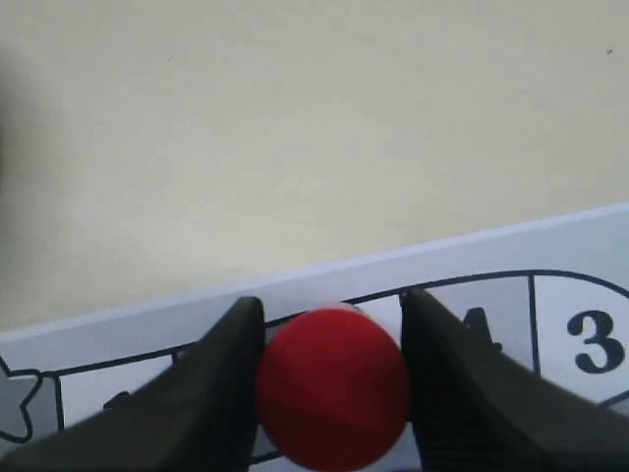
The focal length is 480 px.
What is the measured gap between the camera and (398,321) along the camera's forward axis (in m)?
0.188

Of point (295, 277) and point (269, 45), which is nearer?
point (295, 277)

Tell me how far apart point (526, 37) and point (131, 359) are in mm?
215

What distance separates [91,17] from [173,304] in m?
0.142

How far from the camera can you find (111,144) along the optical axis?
0.702ft

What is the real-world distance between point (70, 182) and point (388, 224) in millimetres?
138

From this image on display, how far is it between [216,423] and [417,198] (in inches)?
5.70

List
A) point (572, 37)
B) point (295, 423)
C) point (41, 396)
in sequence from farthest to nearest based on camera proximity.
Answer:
point (572, 37) → point (41, 396) → point (295, 423)

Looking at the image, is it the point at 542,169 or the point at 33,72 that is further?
the point at 33,72

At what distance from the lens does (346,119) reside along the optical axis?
0.211 m

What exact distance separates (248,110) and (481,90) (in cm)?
10.2

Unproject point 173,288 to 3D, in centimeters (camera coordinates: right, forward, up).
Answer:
(-5.7, 19.7, -2.9)

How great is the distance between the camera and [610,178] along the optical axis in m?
0.198

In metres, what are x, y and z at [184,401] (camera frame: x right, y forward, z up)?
(-0.019, 0.071, -0.027)

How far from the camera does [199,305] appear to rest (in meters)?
0.195

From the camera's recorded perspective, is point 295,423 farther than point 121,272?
No

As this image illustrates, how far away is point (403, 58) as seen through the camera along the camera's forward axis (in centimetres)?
21.6

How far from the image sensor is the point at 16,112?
22.0cm

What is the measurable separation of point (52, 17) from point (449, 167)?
19.7 cm

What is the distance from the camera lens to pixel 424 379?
0.325 feet

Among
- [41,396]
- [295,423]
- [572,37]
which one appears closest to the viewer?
[295,423]

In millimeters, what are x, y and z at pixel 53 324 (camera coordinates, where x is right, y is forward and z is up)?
(-105, 197, -43)

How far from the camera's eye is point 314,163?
20.6 centimetres
